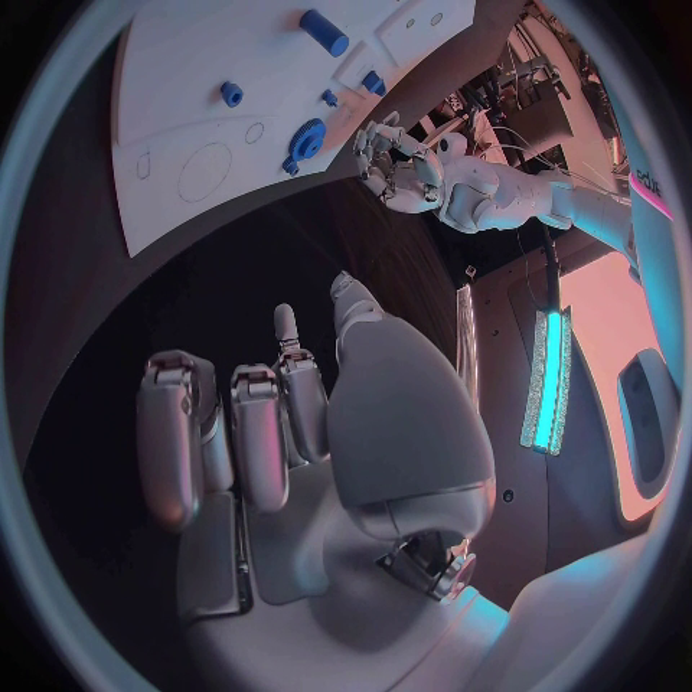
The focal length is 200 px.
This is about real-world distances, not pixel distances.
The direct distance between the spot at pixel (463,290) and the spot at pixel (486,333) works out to 96.9 cm.
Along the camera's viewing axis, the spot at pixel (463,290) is 281.1 cm out.
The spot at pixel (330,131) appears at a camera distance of 25.1 cm.
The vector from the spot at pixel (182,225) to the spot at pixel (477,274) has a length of 354.9 cm.
